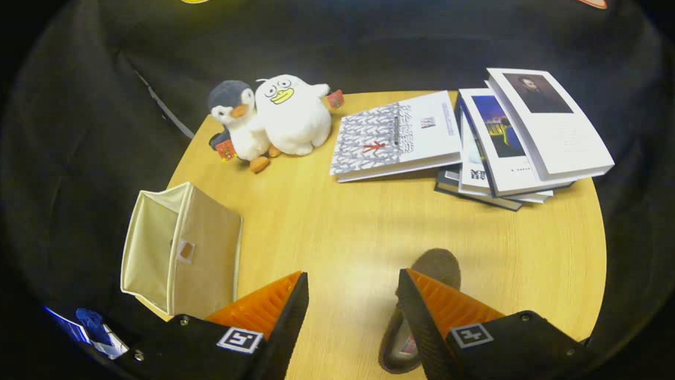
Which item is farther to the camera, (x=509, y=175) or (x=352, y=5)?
(x=352, y=5)

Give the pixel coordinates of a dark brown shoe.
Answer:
(439,265)

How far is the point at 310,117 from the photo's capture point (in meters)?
0.45

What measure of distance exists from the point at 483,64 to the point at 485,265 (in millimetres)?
469

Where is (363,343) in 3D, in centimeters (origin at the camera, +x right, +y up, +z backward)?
(3.4, -27.4, -29.1)

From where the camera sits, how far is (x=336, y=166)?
44.0cm

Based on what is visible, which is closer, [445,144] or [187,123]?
[445,144]

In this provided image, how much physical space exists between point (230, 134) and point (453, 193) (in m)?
0.47

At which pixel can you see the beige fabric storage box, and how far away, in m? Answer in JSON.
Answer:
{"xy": [180, 249], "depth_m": 0.308}

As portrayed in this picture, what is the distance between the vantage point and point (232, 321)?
0.278ft

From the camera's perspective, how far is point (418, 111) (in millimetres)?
403

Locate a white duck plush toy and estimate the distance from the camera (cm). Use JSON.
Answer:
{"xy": [293, 114], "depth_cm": 43.6}

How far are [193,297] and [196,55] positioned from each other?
74.0 centimetres

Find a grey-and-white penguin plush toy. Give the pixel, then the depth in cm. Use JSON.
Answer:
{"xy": [238, 122], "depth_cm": 43.8}

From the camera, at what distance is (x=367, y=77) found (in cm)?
52.7

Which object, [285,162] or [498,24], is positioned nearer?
[498,24]

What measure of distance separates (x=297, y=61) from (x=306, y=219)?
437 millimetres

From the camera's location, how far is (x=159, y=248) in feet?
1.35

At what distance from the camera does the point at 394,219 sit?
404 mm

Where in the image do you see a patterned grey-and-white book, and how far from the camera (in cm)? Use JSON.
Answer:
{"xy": [394, 136], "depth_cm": 40.4}

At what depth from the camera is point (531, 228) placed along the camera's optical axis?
316mm

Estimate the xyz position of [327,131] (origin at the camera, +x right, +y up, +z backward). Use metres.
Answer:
(-0.023, 0.151, -0.521)

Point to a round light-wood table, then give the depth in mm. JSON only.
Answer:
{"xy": [345, 229], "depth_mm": 414}
